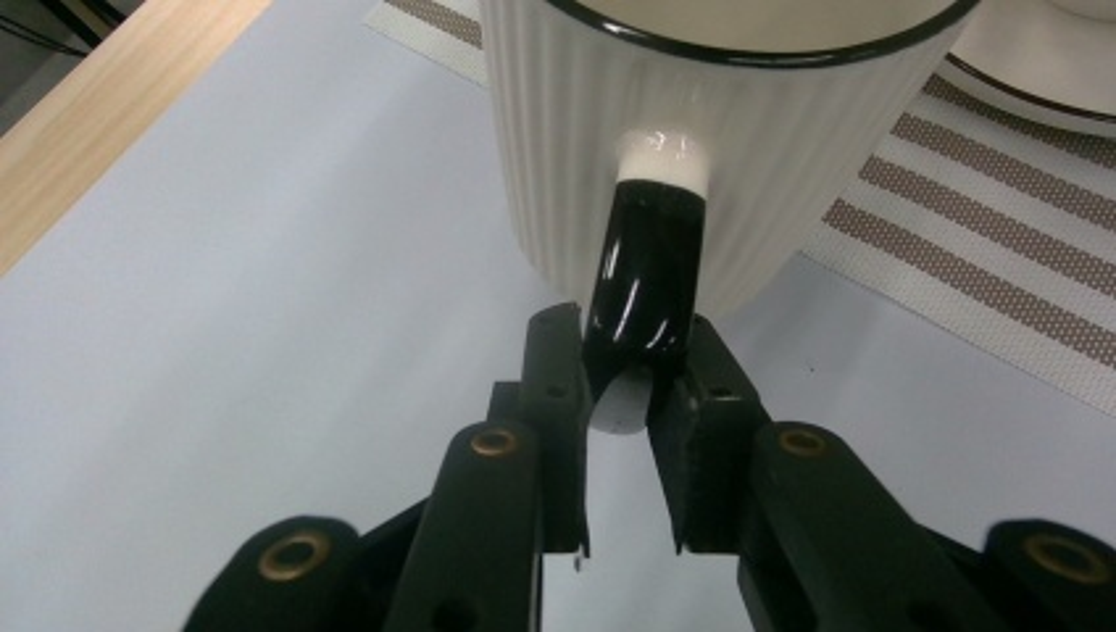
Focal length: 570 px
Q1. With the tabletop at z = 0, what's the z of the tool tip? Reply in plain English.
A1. To bring its tips level with the tabletop, the hand must descend 0.082m.

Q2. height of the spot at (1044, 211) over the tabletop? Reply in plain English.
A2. Relative to the tabletop, the height of the spot at (1044, 211) is 0.000m.

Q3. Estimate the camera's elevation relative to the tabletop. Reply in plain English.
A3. The lens's height over the tabletop is 0.192m.

